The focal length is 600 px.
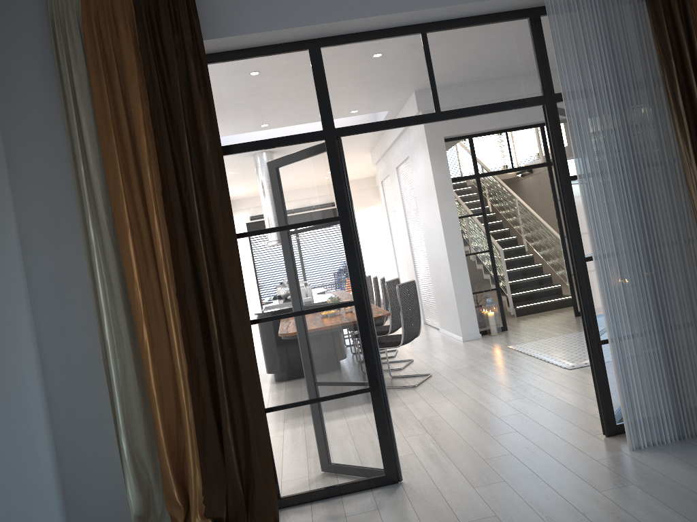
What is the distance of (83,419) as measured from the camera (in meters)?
3.22

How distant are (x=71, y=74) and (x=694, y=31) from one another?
11.6 ft

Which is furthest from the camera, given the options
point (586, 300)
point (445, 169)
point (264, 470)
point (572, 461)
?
point (445, 169)

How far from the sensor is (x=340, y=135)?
361 centimetres

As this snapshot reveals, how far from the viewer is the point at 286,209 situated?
11.7 ft

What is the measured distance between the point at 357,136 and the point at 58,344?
760 cm

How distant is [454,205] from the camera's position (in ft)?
26.1

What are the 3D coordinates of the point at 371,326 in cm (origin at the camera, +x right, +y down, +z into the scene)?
(14, 48, 358)

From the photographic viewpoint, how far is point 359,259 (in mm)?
3592

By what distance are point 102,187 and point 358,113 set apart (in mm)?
1515

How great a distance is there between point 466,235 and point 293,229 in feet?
16.3

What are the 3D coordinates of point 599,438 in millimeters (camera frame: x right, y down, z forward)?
(1549, 1192, 3725)

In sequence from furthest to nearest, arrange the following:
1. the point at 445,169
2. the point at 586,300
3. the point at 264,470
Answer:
the point at 445,169
the point at 586,300
the point at 264,470

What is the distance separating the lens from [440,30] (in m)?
3.71

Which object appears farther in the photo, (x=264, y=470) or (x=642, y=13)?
(x=642, y=13)

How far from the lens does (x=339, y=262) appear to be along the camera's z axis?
3600mm

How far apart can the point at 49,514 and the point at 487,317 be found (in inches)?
235

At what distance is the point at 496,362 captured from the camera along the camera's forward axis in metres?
6.33

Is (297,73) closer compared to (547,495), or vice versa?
(547,495)

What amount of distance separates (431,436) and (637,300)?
1.72 m

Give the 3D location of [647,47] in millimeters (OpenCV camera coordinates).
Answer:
(1767, -1167, 3563)

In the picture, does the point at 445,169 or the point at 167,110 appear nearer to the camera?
the point at 167,110

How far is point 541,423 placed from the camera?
13.7 feet
